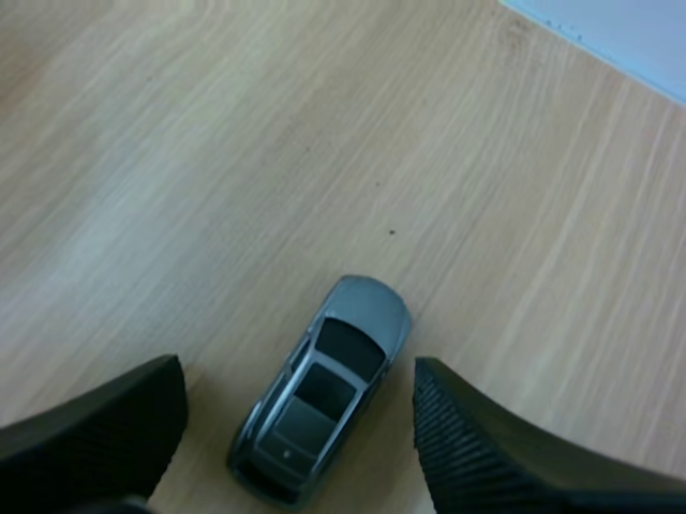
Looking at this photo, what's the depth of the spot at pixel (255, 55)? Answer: 151mm
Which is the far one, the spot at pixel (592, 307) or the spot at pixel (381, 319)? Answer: the spot at pixel (592, 307)
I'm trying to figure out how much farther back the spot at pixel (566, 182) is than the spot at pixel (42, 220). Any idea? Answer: 23mm
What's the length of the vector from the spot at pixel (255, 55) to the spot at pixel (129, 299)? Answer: 96mm
